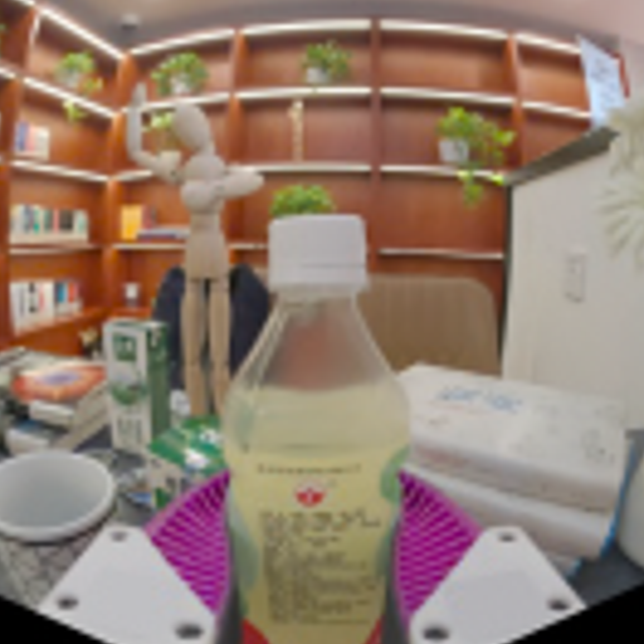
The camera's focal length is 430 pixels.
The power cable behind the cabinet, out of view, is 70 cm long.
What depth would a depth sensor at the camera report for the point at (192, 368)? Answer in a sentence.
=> The point at (192, 368) lies at roughly 362 millimetres from the camera.
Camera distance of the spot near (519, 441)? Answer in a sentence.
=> The spot near (519, 441) has a depth from the camera of 266 millimetres.
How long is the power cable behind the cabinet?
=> 70 cm
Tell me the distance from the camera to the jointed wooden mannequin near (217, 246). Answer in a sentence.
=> The depth of the jointed wooden mannequin near (217, 246) is 337 millimetres.
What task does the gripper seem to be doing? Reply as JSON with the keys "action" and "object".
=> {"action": "grasping", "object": "bottle"}
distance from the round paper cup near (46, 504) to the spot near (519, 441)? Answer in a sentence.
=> Between the round paper cup near (46, 504) and the spot near (519, 441), the distance is 302 millimetres.
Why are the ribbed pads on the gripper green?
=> The ribbed pads on the gripper are purple, not green.
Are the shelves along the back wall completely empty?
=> No, they hold plants and books.
